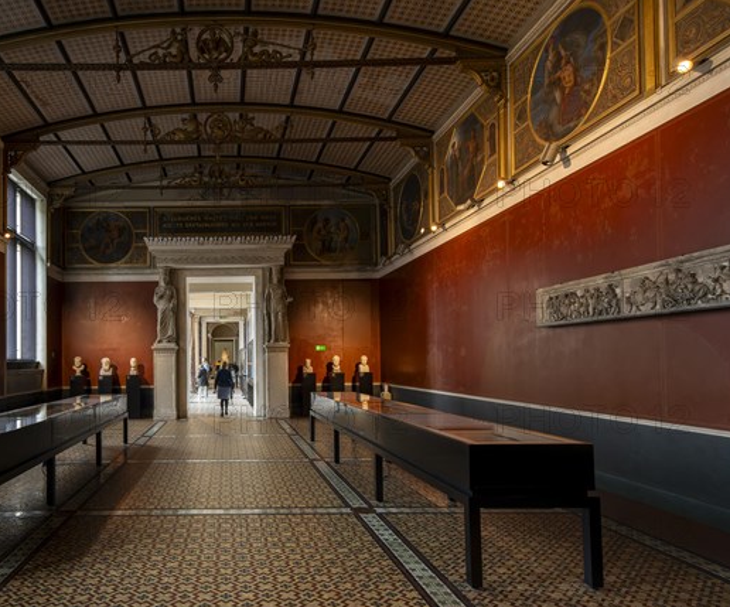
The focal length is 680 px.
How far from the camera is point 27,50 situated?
10.7m

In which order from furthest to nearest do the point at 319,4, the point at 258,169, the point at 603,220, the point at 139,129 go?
the point at 258,169, the point at 139,129, the point at 319,4, the point at 603,220

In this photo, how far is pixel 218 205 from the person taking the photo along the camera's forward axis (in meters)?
19.6

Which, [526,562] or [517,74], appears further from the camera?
[517,74]

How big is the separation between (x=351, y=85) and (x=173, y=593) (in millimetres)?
10172

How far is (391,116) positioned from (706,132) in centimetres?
870

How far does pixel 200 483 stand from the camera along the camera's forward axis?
28.3 ft

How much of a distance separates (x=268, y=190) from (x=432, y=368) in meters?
8.19

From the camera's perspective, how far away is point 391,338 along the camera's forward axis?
60.7 ft

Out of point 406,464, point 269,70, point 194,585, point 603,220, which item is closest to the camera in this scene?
point 194,585

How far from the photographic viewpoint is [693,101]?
20.2 feet

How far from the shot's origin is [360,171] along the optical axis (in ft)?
60.0

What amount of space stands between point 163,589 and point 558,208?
6499mm

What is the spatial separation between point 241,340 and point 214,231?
667 inches

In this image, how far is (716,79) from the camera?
5876 mm

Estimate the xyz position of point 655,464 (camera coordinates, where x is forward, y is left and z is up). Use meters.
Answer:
(6.84, -2.90, -1.61)

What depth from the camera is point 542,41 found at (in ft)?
30.8

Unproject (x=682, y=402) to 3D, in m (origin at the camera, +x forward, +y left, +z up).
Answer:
(6.39, -2.96, -0.92)

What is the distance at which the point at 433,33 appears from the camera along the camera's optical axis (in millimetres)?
10438

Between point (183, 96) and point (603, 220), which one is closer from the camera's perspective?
point (603, 220)

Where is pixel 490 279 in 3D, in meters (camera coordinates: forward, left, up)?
(11.17, -2.05, 0.39)

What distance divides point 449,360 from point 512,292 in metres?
3.50

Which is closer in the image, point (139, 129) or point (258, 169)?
point (139, 129)
